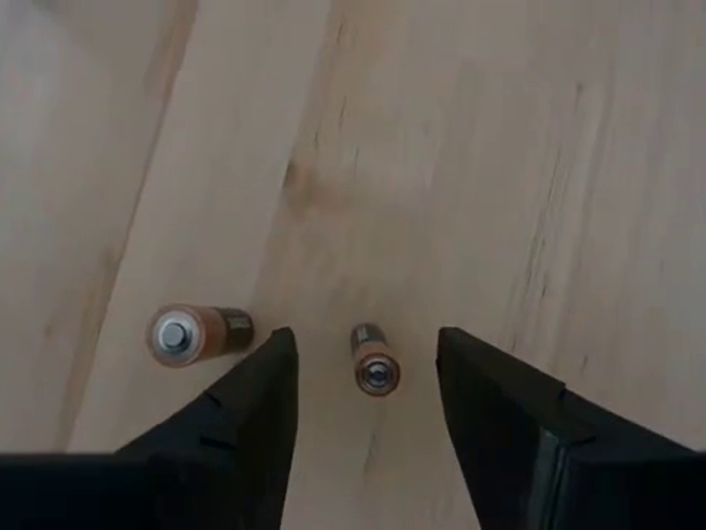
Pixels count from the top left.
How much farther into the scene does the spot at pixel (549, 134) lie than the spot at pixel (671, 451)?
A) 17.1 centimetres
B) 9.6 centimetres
B
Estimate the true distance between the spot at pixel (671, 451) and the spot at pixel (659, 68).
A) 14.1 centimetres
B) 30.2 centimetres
A
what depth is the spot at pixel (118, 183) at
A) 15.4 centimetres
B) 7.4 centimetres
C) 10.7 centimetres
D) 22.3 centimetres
A
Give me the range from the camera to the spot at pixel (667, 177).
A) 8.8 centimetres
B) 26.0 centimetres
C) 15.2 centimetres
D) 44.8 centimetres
C
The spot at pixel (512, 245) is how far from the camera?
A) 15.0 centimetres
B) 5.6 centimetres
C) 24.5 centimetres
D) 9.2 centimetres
A
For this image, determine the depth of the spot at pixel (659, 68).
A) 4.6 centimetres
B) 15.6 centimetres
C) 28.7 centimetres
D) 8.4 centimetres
B
